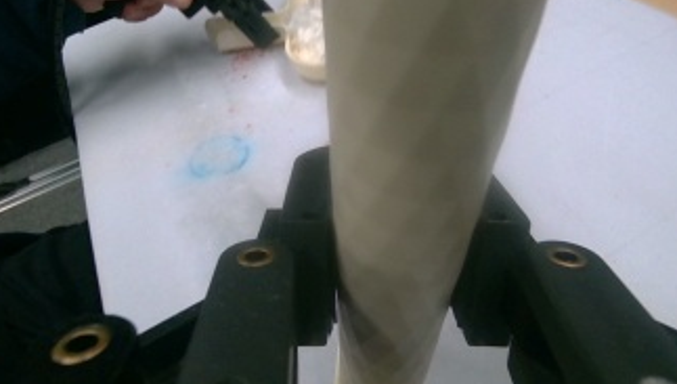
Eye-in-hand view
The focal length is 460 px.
the brush handle at [428, 110] depth:
53 mm
the brush handle at [428, 110] ↔ point [95, 80] distance:
482 mm
point [84, 282] depth:
362 mm
distance from point [613, 45] to point [244, 278]:
404 mm
point [70, 43] camera depth:
508 mm
